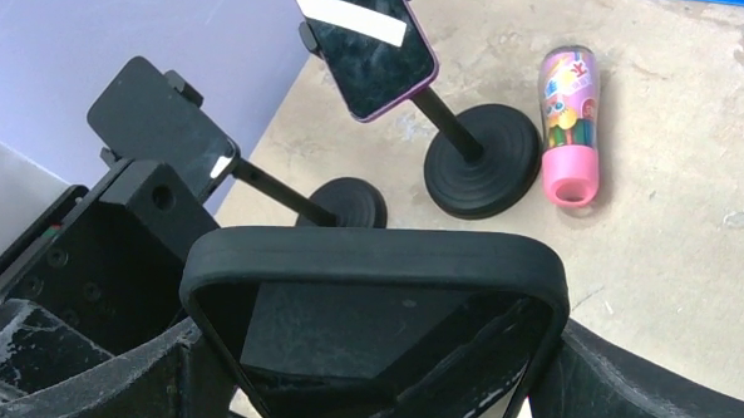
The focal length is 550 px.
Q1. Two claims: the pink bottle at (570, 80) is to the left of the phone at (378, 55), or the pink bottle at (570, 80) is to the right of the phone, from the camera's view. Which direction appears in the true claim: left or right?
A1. right

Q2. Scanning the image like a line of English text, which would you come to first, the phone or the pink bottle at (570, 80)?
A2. the phone

